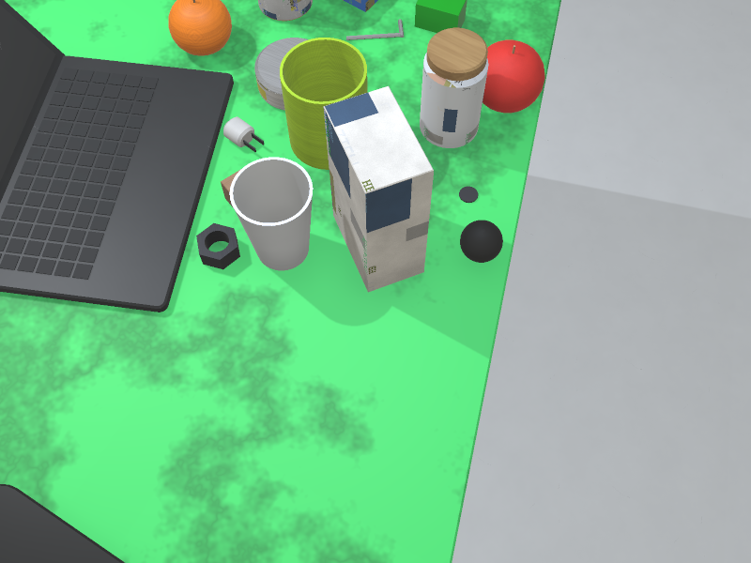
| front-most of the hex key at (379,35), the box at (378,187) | the box |
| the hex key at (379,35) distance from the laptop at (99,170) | 361 mm |
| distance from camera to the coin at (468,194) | 877 mm |
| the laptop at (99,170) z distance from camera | 881 mm |
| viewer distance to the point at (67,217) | 853 mm |
